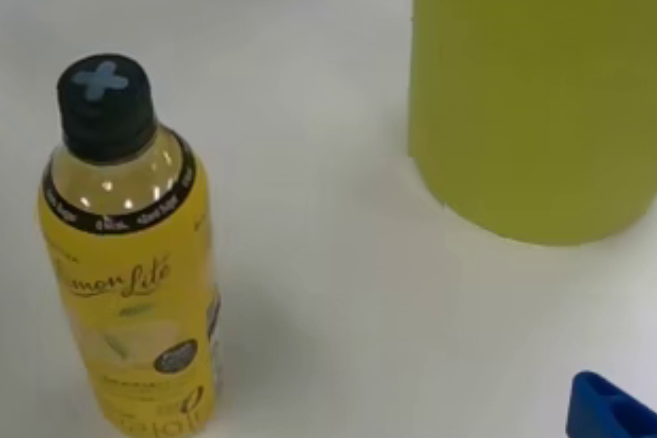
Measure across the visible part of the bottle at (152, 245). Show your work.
Real span ≈ 6.0 cm
Edge pixels: (48, 257), (211, 239)
Span in pixels = √((211 - 48)² + (257 - 239)²) = 164 px
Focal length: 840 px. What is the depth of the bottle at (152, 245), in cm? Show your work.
Depth = focal length × real span / span in pixels = 840 × 6.0 / 164 = 30.7 cm
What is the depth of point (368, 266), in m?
0.477
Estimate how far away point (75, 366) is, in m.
0.431
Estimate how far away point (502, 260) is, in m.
0.479
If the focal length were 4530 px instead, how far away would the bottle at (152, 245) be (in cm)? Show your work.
Depth = focal length × real span / span in pixels = 4530 × 6.0 / 164 = 165.7 cm
